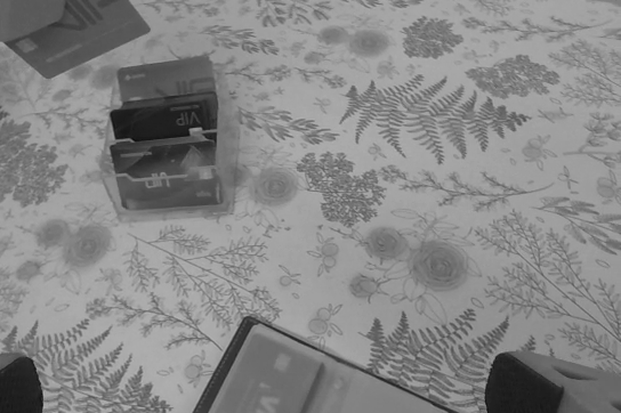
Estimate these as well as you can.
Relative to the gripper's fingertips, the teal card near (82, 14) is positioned 11 cm to the left, 6 cm up and 22 cm forward.
